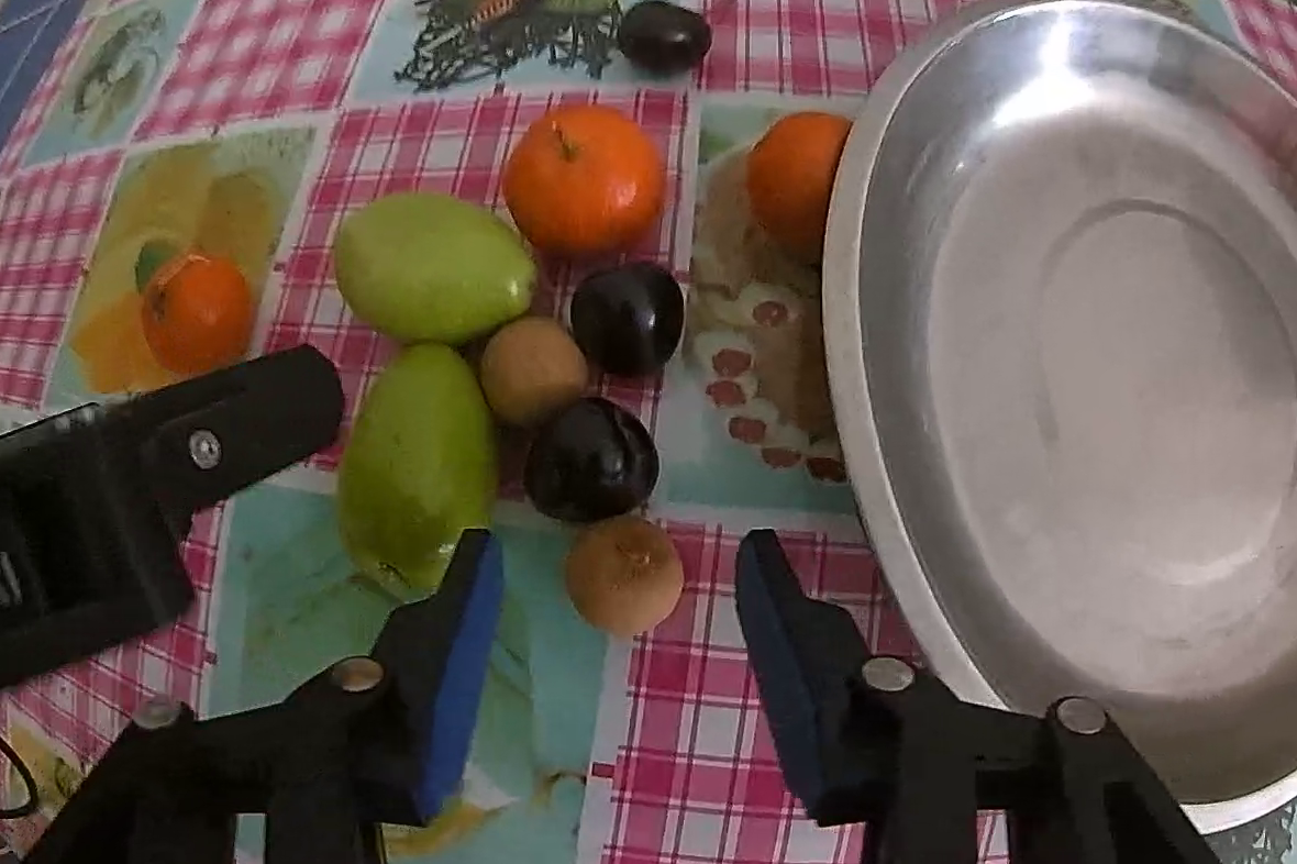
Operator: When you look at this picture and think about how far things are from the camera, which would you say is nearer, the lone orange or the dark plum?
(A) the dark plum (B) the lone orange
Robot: A
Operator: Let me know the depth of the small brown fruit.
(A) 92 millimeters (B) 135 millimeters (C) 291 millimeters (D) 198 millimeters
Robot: B
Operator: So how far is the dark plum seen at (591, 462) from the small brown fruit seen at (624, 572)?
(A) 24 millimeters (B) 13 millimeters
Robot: A
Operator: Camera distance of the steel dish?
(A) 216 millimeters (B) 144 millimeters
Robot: B
